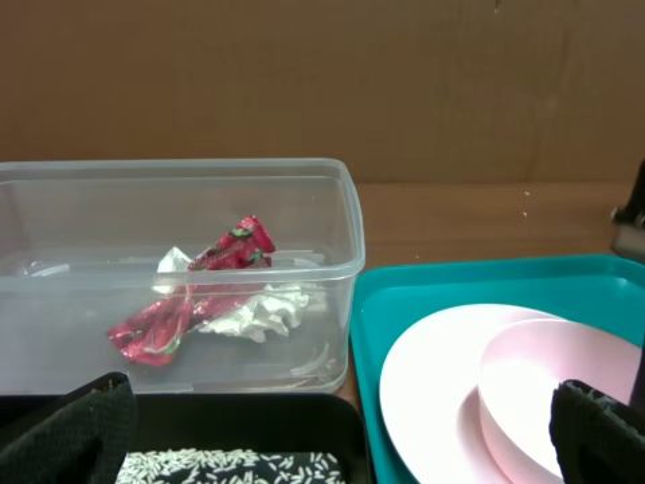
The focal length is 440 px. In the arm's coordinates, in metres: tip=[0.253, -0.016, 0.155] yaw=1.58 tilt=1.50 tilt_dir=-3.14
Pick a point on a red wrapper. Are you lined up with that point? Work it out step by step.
Red wrapper: pixel (145, 336)
Where the gripper would land, going straight down: below the picture
Error right in the picture ≈ -0.120 m
Error up in the picture ≈ 0.139 m
Picture right, in the arm's axes = (cos(yaw), sin(yaw)) = (cos(1.58), sin(1.58)) = (-0.009, 1.000)
Picture up, in the arm's axes = (-sin(yaw), cos(yaw)) = (-1.000, -0.009)
Move = error right * picture right + error up * picture up = -0.120 * (-0.009, 1.000) + 0.139 * (-1.000, -0.009) = (-0.138, -0.121) m
New position = tip + move = (0.253, -0.016) + (-0.138, -0.121) = (0.115, -0.137) m
Length of the move = sqrt((-0.138)^2 + (-0.121)^2) = 0.184 m
Lined up (within 0.02 m)? 0.184 >= 0.02, so no
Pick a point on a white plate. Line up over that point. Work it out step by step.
White plate: pixel (429, 377)
Where the gripper would land, going straight down: below the picture
Error right in the picture ≈ 0.062 m
Error up in the picture ≈ 0.144 m
Picture right, in the arm's axes = (cos(yaw), sin(yaw)) = (cos(1.58), sin(1.58)) = (-0.009, 1.000)
Picture up, in the arm's axes = (-sin(yaw), cos(yaw)) = (-1.000, -0.009)
Move = error right * picture right + error up * picture up = 0.062 * (-0.009, 1.000) + 0.144 * (-1.000, -0.009) = (-0.145, 0.061) m
New position = tip + move = (0.253, -0.016) + (-0.145, 0.061) = (0.108, 0.045) m
Length of the move = sqrt((-0.145)^2 + 0.061^2) = 0.157 m
Lined up before the move (within 0.02 m)? 0.157 >= 0.02, so no
